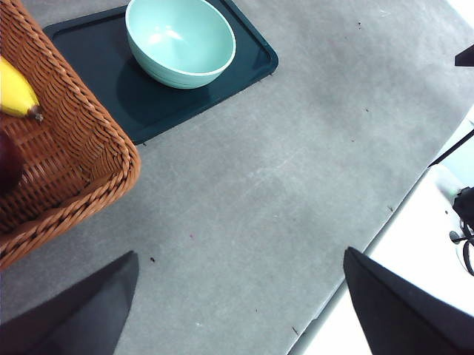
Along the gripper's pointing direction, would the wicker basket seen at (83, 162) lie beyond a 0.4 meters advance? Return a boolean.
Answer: False
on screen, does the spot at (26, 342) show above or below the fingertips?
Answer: Below
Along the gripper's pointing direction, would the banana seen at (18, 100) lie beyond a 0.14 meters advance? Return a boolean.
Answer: True
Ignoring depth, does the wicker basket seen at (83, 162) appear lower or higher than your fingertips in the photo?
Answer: Higher
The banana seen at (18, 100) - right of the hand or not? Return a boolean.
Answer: False
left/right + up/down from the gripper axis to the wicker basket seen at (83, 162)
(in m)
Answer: Left: 0.148 meters, then down: 0.025 meters
